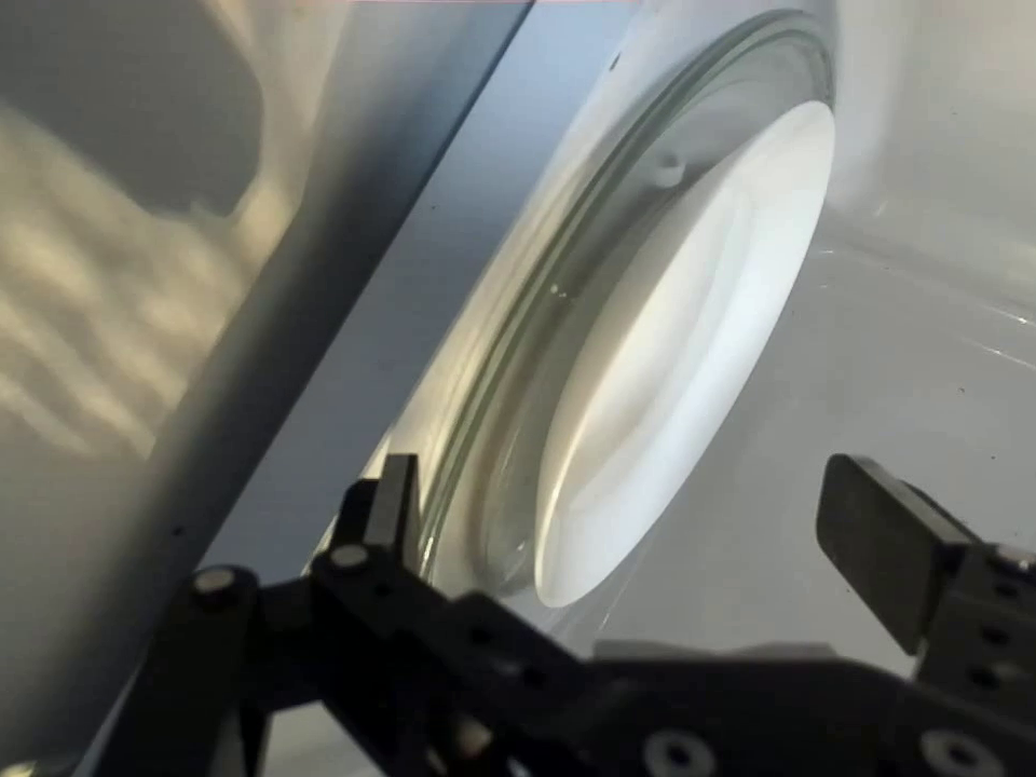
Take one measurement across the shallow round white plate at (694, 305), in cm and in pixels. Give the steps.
Actual size ≈ 16.3 cm
Edges: (536, 588), (811, 102)
Size in the image = sqrt((811 - 536)^2 + (588 - 102)^2) = 558 px
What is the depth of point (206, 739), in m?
0.078
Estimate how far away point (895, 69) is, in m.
0.269
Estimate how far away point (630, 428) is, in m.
0.298
